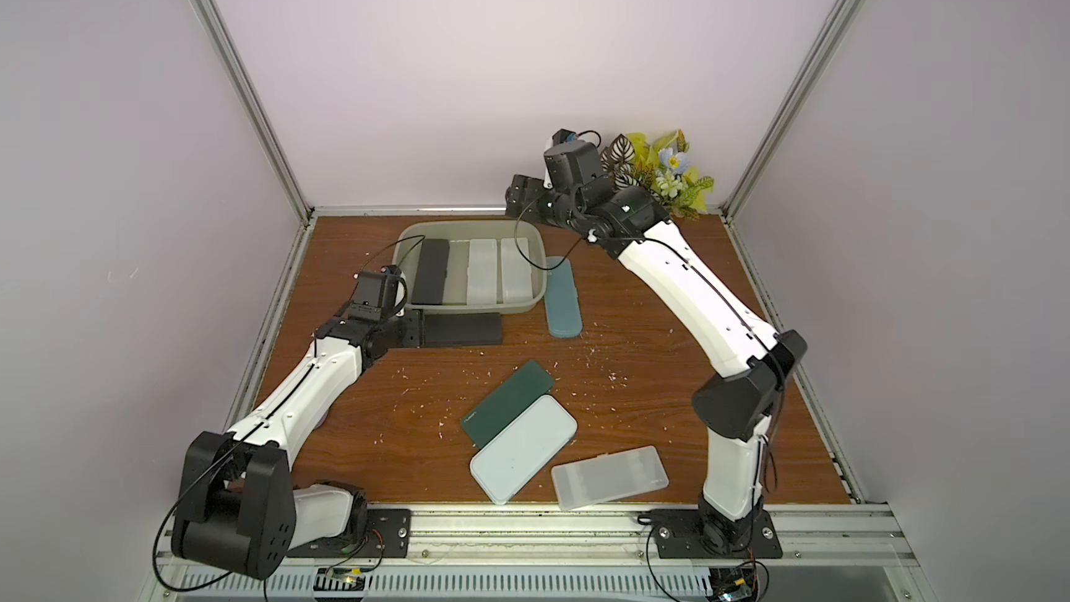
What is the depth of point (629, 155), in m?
0.97
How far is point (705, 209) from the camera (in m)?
0.97
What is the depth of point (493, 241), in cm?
113.1
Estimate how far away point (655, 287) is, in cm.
52.6
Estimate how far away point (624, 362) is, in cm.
95.5
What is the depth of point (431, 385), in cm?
92.6
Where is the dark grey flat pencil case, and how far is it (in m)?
(481, 327), 0.990 m
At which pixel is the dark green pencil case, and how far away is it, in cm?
(521, 391), 89.8 cm
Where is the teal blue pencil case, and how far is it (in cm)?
(562, 296), 104.4 cm
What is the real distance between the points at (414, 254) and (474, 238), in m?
0.16
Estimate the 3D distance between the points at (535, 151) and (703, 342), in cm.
31.2
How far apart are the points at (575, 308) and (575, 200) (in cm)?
49.1
